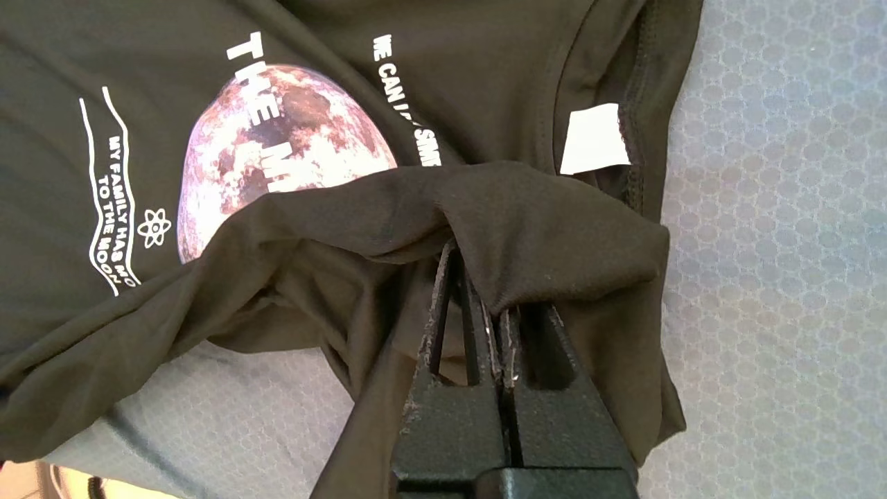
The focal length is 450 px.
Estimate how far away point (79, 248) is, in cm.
26.8
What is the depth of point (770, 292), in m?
0.167
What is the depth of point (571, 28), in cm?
17.4
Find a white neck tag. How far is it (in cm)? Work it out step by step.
Pixel: (593, 137)
Opposite edges: (585, 109), (595, 170)
Apparent size = √((595 - 585)² + (170 - 109)²) = 62 px
Real size ≈ 2.5 cm
Depth = focal length · real size / apparent size = 450 · 2.5 / 62 = 18.1 cm
